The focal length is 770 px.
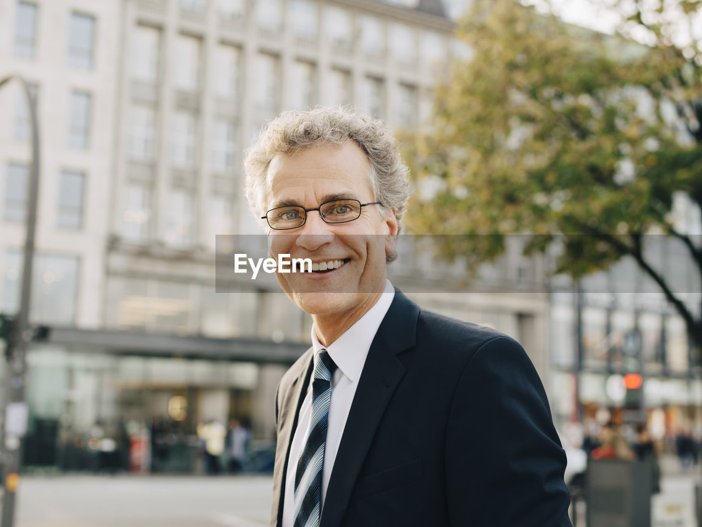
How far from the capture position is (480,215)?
43.1ft

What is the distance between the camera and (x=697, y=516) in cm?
1187

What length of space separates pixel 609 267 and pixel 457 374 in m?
12.8

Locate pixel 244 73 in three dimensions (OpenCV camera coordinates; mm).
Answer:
(-4991, -8883, 35836)

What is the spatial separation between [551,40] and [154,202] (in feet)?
74.7

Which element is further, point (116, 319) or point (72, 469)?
point (116, 319)

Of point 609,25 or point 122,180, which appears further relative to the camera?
point 122,180

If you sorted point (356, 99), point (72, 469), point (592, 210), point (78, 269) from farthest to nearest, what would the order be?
point (356, 99) → point (78, 269) → point (72, 469) → point (592, 210)

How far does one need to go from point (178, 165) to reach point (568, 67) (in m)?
23.5

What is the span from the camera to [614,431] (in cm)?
1297

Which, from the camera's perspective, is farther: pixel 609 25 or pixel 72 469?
pixel 72 469

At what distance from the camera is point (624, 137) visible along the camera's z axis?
489 inches

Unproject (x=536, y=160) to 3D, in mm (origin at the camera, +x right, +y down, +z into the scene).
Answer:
(3316, -1841, 13811)

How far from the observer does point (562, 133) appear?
13271 mm

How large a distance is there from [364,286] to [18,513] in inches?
614

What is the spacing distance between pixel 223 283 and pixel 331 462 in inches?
40.6

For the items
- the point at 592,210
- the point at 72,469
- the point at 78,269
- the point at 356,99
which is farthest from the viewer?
the point at 356,99

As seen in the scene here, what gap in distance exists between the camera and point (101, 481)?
2276 cm

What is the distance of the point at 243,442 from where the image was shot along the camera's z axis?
26253mm

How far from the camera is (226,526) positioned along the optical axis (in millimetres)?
14265

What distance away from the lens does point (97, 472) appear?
2487 cm

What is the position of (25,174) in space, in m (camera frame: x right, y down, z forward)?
(-13.08, -3.57, 30.64)

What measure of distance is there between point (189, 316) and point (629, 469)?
2486 centimetres
